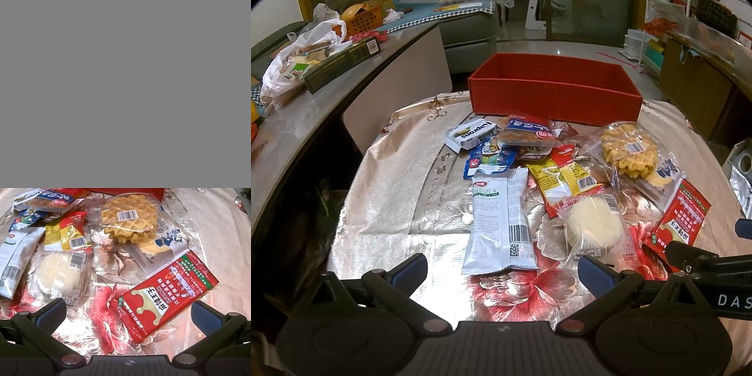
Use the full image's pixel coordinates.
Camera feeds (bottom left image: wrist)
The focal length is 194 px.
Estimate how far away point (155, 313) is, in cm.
21.7
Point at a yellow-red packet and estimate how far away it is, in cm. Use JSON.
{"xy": [68, 235], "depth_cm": 27.0}
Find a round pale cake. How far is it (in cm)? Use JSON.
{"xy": [60, 274], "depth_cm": 21.3}
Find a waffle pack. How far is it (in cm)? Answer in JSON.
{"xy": [130, 219], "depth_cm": 25.5}
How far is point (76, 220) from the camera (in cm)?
28.5
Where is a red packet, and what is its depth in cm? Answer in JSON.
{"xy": [167, 294], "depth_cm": 23.1}
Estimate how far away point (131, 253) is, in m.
0.27
